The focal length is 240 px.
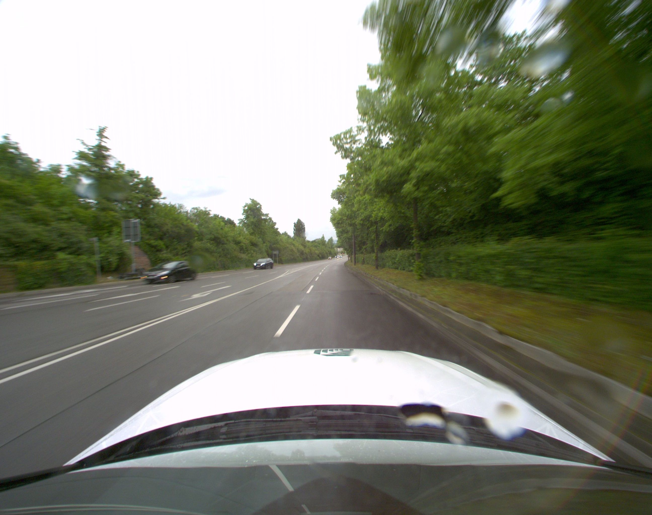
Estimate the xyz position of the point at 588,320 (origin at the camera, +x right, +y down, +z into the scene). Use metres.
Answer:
(3.82, 0.94, 3.62)

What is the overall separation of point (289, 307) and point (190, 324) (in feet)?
8.97

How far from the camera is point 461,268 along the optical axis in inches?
302

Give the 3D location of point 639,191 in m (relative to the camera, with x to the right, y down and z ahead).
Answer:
(8.60, -1.77, 6.79)

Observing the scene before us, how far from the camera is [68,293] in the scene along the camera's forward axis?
1228cm

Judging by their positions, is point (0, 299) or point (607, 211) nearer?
point (607, 211)

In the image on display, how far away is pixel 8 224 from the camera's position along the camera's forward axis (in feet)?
39.7

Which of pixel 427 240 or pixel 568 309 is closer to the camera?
pixel 568 309

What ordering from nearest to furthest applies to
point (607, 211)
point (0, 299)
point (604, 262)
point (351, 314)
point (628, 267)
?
point (628, 267)
point (604, 262)
point (351, 314)
point (607, 211)
point (0, 299)

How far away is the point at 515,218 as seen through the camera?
38.5ft

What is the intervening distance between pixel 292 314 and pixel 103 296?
411 inches

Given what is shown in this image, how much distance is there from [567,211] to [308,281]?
1314cm

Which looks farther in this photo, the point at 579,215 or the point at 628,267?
the point at 579,215

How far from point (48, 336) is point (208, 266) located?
23.1m

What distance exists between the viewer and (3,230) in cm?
1186

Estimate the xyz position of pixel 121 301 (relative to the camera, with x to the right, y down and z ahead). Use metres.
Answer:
(-8.15, 1.74, 9.49)

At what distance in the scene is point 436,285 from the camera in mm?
8635

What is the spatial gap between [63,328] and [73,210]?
14.9 m

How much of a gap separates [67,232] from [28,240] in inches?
75.0

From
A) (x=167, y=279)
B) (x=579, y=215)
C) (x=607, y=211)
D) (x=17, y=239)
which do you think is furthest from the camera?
(x=167, y=279)

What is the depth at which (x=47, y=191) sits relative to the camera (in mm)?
15178

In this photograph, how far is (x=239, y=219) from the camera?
4901cm

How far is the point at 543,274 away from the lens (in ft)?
16.3
